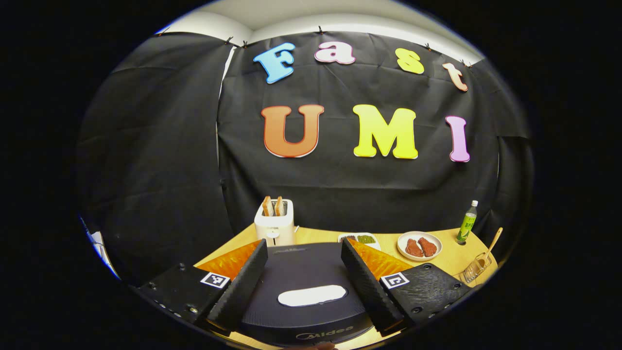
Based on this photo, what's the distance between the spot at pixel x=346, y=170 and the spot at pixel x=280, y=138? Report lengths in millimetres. 344 millimetres
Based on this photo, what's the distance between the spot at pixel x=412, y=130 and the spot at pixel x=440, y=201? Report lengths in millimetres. 478 millimetres
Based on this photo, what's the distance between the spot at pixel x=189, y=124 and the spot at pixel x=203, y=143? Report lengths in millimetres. 144 millimetres
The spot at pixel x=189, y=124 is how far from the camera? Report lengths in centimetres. 56.7 centimetres
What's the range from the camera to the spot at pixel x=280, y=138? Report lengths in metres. 0.689 metres
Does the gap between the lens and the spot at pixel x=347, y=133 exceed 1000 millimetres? no
